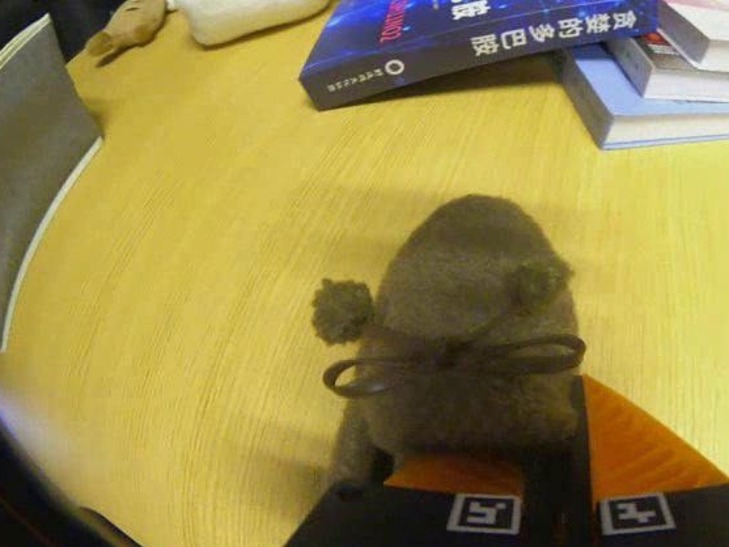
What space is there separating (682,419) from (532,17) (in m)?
0.291

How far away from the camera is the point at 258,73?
374 mm

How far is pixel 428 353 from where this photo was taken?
0.142 m

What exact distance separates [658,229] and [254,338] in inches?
9.56

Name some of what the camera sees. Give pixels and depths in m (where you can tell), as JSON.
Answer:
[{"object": "grey fabric storage box", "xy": [4, 173]}, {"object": "small brown plush toy", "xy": [135, 18]}, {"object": "dark blue book", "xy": [479, 22], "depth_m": 0.232}, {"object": "wooden table", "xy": [237, 199], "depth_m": 0.289}, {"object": "shoe", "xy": [473, 323]}]

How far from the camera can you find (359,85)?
293 mm

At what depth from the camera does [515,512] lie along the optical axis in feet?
0.235

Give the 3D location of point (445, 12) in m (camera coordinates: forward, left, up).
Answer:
(0.258, -0.039, 0.215)

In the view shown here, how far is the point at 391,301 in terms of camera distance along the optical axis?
0.167 m

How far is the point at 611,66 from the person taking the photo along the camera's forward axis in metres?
0.234

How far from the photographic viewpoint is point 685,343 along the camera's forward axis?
170mm

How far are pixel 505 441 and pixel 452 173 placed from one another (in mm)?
197

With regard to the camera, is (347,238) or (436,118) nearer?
(347,238)

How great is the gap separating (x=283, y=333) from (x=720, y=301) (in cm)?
23.8

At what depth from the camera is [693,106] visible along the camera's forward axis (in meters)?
0.204

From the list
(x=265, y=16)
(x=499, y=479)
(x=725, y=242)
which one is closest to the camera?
(x=499, y=479)

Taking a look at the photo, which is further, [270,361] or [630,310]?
[270,361]

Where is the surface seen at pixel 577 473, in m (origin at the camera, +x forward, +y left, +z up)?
(0.086, -0.045, -0.059)
